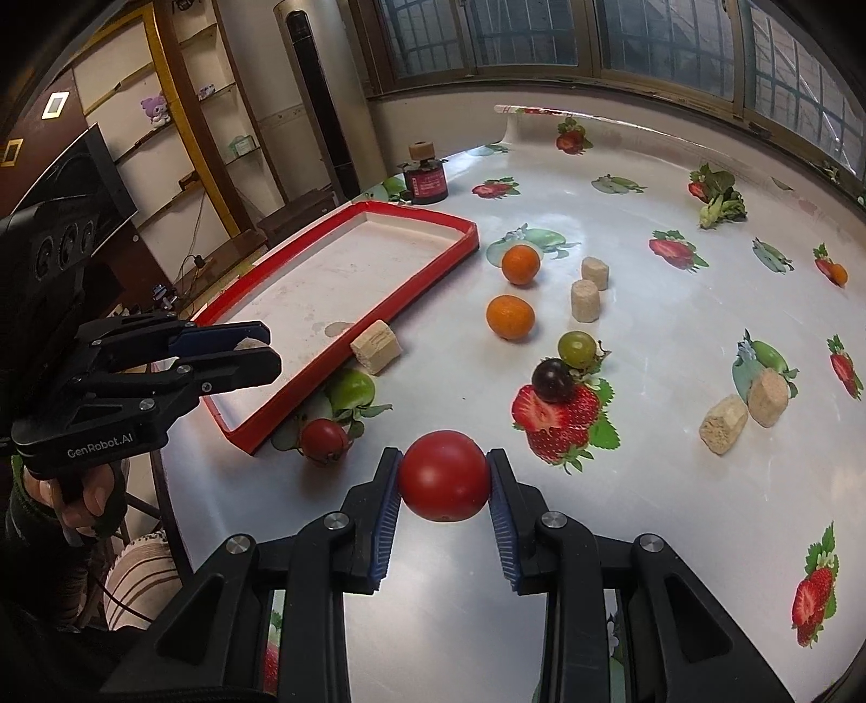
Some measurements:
Pushing the small red tomato at pixel (326,443) over toward the small orange at pixel (509,316): left or right, camera view?
1: left
2: right
2
After trading the spots of the small red tomato at pixel (326,443) and the small orange at pixel (509,316), which way would the small orange at pixel (509,316) have moved in the picture, left or right?
1: right
2: left
2
